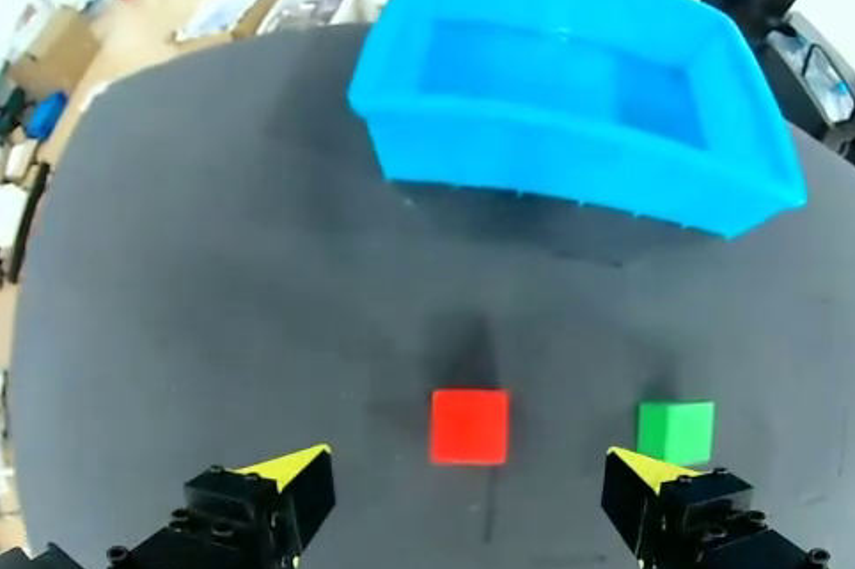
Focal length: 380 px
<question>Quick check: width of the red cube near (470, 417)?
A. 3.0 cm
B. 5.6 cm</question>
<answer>A</answer>
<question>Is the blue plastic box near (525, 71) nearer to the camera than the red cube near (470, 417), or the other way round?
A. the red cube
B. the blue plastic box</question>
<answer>A</answer>
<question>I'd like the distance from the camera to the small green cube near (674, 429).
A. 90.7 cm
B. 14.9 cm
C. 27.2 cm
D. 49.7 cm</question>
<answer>B</answer>
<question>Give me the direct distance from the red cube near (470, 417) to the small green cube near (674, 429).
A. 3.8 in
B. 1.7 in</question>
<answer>A</answer>
